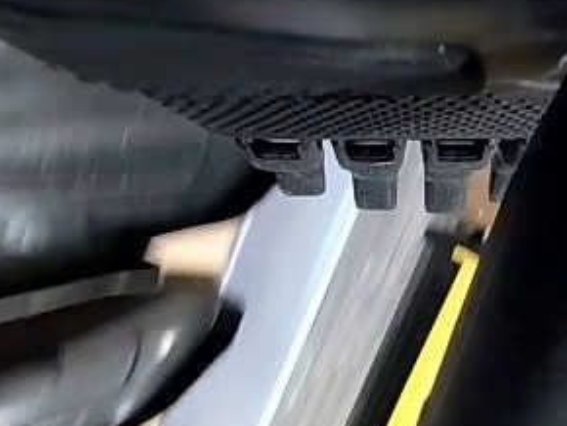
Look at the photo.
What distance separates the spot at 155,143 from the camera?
378 millimeters

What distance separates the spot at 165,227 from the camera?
420 millimeters

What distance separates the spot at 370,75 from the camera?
63 millimeters

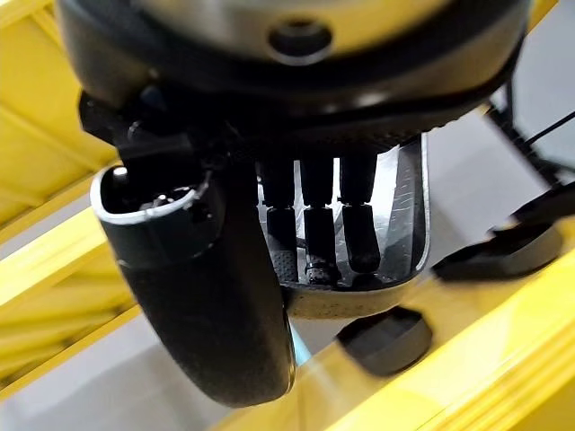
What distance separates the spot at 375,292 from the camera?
92 millimeters

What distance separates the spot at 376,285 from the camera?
95 millimeters

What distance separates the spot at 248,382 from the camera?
73 millimeters

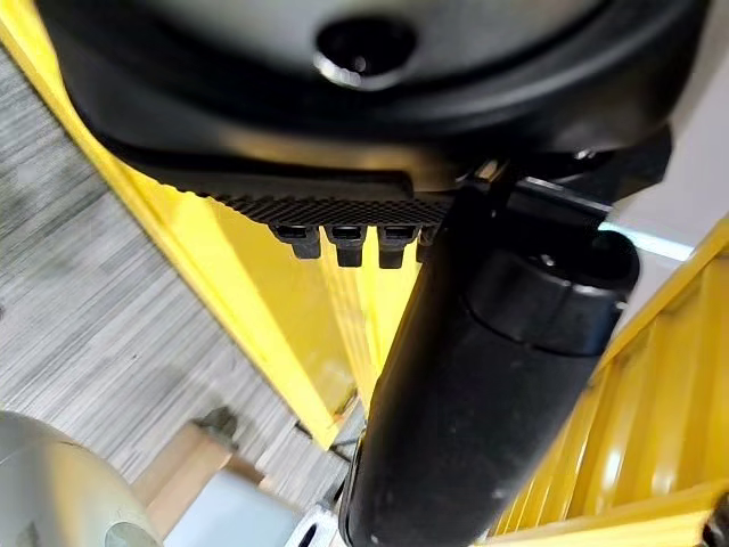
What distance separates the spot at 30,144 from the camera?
527 millimeters

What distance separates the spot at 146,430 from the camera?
935 millimeters

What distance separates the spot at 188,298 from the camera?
880 millimeters

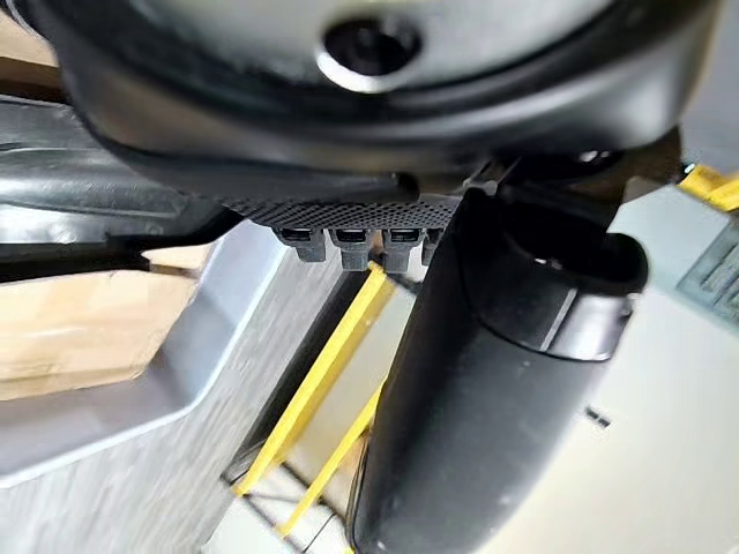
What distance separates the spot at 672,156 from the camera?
48 millimeters

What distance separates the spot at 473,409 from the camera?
60 millimeters

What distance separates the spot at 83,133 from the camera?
273 millimeters

